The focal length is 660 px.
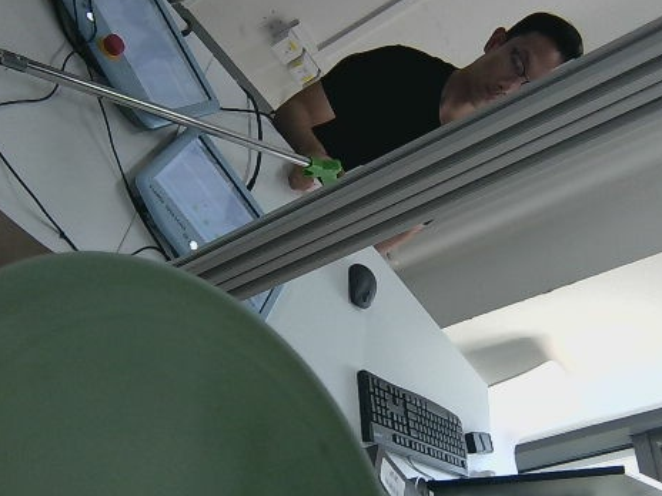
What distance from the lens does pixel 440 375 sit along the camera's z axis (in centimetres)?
163.2

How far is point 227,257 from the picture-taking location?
0.62 m

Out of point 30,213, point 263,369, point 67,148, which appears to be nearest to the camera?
point 263,369

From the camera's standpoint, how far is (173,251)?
96.9 cm

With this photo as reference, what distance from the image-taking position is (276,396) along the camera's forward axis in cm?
17.6

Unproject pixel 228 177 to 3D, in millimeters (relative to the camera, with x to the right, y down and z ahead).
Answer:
(-170, -118, 1125)

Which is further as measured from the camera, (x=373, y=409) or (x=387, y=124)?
(x=387, y=124)

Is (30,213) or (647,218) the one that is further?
(647,218)

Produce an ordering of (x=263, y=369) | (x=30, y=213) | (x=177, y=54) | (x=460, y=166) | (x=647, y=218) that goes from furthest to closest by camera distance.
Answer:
(x=647, y=218)
(x=177, y=54)
(x=30, y=213)
(x=460, y=166)
(x=263, y=369)

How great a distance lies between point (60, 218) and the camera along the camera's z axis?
838 millimetres

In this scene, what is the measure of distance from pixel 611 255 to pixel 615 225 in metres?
0.12

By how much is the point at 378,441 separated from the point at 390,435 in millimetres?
51

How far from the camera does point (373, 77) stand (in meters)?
1.64

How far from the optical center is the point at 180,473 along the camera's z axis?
17.8 centimetres

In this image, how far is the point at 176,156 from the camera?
1023mm

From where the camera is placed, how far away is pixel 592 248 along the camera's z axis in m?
2.34

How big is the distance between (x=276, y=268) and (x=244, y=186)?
0.55 metres

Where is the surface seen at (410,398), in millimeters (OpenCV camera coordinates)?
(171, 325, 1414)

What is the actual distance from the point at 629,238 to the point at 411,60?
1129mm

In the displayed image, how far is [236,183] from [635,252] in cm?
164.1

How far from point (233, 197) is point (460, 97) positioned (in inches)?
29.70

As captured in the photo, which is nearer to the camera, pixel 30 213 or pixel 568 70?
pixel 568 70

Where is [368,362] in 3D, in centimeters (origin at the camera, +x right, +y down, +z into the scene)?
(7.8, 23.7, 135.6)
